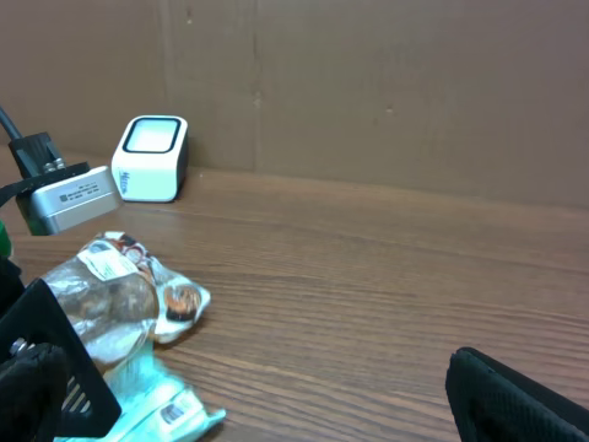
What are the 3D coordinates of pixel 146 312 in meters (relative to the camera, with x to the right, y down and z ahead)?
(-0.123, 0.076, 0.320)

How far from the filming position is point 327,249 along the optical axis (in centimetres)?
45.7

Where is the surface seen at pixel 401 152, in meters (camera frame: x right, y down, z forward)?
(0.152, -0.098, 0.585)

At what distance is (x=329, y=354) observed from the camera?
32.4 centimetres

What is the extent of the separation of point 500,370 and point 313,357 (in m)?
0.254

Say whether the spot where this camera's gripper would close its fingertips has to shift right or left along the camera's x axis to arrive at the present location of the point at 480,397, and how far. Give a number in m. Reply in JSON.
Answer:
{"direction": "right", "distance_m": 0.047}

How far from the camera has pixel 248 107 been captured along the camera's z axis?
59.3cm

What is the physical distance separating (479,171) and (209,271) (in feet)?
1.326

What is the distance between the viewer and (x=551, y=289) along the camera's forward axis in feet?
1.373

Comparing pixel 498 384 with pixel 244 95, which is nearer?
pixel 498 384

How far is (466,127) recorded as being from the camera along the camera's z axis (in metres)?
0.553

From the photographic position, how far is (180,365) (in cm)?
30.4

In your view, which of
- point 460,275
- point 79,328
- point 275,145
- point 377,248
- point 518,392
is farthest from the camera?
point 275,145

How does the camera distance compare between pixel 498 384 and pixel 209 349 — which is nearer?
pixel 498 384

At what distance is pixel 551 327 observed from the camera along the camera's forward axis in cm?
37.0

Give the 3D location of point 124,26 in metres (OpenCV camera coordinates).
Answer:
(-0.254, -0.291, 0.570)

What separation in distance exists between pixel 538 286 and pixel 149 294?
0.379m

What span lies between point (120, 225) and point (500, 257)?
446 mm

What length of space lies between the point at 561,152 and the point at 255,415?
0.516m

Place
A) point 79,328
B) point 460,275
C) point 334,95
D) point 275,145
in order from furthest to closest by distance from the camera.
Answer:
point 275,145 → point 334,95 → point 460,275 → point 79,328

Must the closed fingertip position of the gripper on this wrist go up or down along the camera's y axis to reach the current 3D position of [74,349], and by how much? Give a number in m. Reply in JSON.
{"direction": "down", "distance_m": 0.026}

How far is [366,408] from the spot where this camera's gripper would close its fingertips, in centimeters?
22.1

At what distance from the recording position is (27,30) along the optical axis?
60.3cm

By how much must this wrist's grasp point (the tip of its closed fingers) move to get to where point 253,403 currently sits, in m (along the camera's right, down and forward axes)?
(-0.021, 0.095, 0.186)

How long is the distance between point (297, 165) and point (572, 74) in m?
0.360

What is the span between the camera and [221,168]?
25.57 inches
